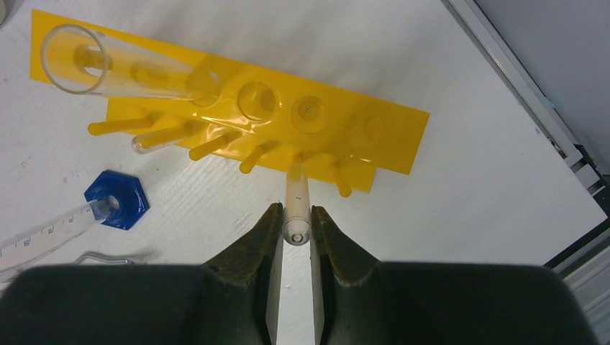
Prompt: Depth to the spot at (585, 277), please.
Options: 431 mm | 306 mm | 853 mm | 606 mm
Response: 306 mm

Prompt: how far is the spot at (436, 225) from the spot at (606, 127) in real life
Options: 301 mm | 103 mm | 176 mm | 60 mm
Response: 176 mm

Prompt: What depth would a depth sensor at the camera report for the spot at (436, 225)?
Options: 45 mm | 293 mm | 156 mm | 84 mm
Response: 293 mm

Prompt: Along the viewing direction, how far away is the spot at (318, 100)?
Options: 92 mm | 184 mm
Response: 184 mm

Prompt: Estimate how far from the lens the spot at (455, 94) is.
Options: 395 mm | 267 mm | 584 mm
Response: 267 mm

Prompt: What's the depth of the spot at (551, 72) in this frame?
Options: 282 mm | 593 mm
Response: 282 mm

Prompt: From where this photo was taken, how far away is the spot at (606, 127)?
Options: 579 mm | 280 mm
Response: 280 mm

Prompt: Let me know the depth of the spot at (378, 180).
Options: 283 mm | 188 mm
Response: 283 mm

